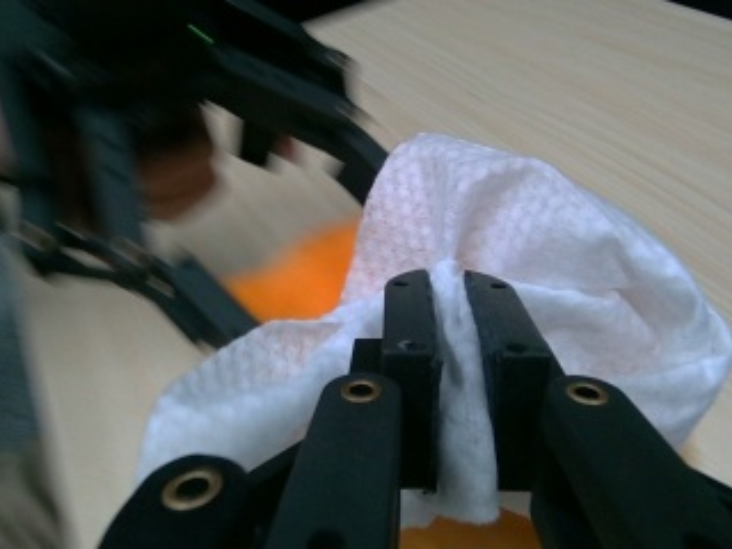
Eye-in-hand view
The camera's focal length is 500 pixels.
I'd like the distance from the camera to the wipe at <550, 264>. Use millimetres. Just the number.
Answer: 114
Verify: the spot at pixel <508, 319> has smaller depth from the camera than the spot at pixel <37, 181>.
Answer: Yes.
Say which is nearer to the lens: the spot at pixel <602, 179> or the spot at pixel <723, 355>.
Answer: spot at pixel <723, 355>
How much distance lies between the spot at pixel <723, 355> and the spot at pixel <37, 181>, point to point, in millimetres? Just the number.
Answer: 171
